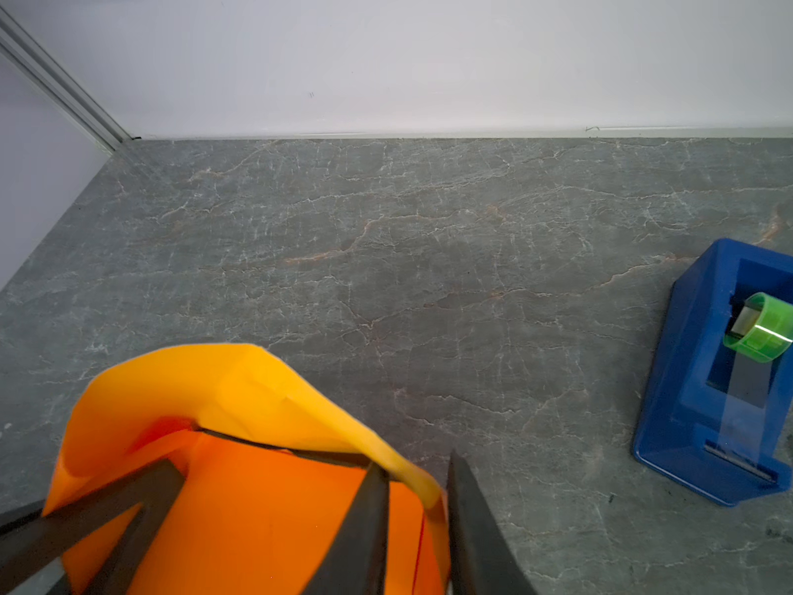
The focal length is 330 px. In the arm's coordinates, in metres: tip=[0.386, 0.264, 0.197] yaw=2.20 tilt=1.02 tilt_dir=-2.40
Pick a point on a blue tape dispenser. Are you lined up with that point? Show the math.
Blue tape dispenser: pixel (725, 380)
Spot straight below the gripper: (413, 476)
Gap right in the image ≈ 0.173 m
Gap up in the image ≈ 0.054 m
Image right, in the arm's axes = (cos(yaw), sin(yaw)) = (cos(2.20), sin(2.20)) = (-0.589, 0.808)
Image up, in the arm's axes = (-sin(yaw), cos(yaw)) = (-0.808, -0.589)
Move = gap right * image right + gap up * image up = 0.173 * (-0.589, 0.808) + 0.054 * (-0.808, -0.589) = (-0.146, 0.108) m
New position = tip + move = (0.386, 0.264) + (-0.146, 0.108) = (0.240, 0.372) m
Length of the move = sqrt((-0.146)^2 + 0.108^2) = 0.182 m
Lined up (within 0.02 m)? 0.182 >= 0.02, so no
